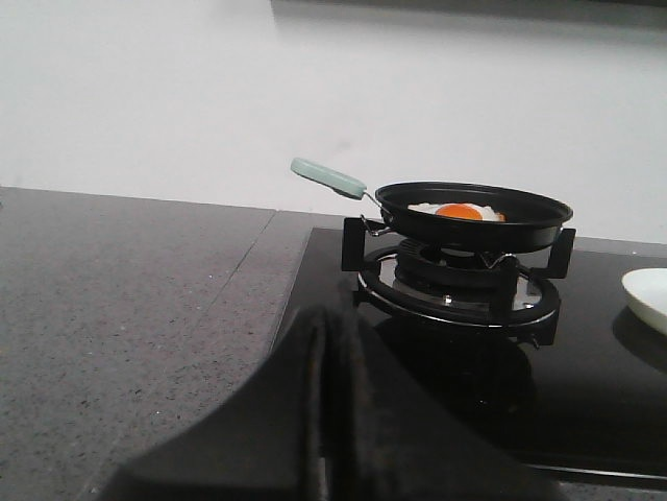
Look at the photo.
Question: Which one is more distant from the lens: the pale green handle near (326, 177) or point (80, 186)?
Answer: Point (80, 186), I'd say.

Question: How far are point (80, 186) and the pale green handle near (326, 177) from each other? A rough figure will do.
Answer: About 50 centimetres apart.

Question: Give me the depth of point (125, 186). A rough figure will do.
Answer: It's about 75 centimetres away.

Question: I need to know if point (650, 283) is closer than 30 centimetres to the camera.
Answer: nope

